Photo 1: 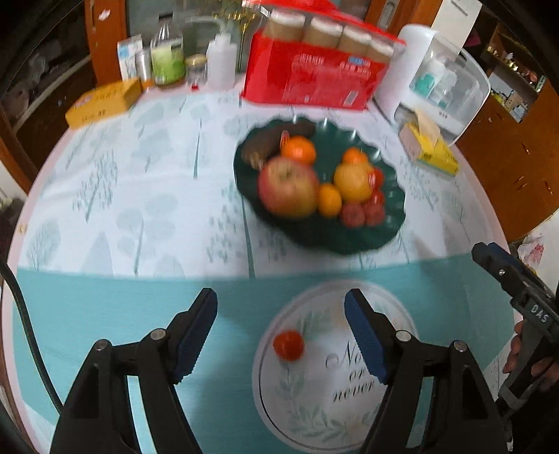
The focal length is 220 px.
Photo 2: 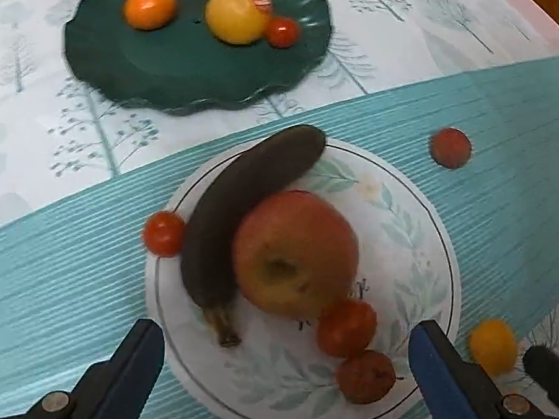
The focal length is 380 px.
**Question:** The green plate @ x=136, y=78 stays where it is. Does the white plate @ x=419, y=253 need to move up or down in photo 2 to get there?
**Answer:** up

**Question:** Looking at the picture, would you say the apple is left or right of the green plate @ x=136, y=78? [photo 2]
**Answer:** right

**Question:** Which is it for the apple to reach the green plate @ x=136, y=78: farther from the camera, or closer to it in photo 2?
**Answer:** farther

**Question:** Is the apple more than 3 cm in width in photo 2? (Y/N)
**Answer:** Y

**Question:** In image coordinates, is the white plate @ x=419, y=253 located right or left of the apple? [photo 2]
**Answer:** right

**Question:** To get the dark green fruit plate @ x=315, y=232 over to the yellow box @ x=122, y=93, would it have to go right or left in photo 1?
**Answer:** left

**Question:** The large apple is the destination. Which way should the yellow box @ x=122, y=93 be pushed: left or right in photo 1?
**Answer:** right

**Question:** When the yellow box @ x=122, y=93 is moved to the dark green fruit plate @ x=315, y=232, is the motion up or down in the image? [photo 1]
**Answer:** down

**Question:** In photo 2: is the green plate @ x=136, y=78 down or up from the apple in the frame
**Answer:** up

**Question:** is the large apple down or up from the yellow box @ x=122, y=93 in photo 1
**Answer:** down

